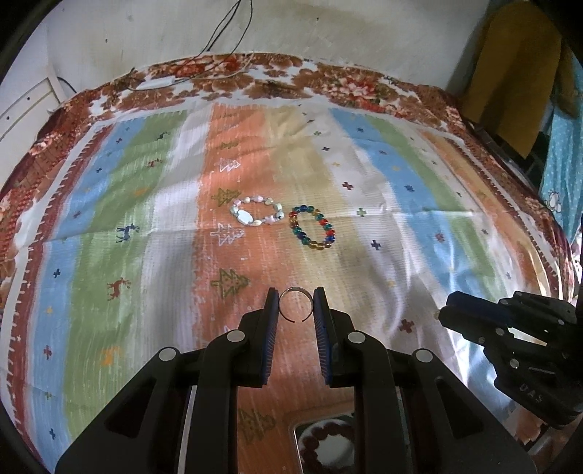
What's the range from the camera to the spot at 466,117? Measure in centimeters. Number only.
74.4
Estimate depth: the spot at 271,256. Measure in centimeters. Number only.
26.0
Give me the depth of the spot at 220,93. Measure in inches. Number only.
21.0
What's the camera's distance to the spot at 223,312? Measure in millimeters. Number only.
208
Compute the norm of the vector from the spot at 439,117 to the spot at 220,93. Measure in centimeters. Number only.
90.8
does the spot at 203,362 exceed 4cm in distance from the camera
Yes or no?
yes
